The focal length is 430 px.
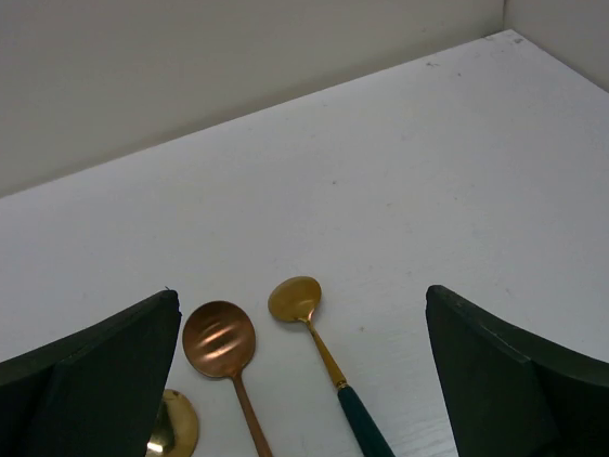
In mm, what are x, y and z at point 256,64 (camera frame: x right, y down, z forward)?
(-54, -186, 492)

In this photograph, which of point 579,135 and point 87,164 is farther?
point 87,164

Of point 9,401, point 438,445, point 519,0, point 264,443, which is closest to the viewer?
point 9,401

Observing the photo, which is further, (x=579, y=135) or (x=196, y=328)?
(x=579, y=135)

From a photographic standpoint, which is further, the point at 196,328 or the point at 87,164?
the point at 87,164

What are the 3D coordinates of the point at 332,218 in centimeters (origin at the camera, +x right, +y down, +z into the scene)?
(2.3, -0.8, 35.5)

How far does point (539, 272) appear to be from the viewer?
0.896 feet

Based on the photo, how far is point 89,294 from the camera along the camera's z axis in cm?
36.5

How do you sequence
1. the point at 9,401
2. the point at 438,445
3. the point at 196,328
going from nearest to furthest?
1. the point at 9,401
2. the point at 438,445
3. the point at 196,328

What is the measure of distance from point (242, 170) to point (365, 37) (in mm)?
220

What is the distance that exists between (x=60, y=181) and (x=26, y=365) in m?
0.494

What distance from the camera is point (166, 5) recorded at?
0.432 m

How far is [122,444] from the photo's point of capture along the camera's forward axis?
104 millimetres

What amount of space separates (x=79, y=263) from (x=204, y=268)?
0.436 ft

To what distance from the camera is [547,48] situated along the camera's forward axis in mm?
457

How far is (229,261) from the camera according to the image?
0.349 metres

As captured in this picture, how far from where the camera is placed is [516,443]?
0.259 ft

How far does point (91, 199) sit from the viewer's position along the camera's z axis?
0.466 m

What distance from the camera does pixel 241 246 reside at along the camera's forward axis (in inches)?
14.09

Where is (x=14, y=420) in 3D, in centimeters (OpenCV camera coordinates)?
(-4.7, 3.1, 6.9)

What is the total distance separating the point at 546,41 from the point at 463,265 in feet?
1.046

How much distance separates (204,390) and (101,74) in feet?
1.181

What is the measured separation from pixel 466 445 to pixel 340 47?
0.474 meters
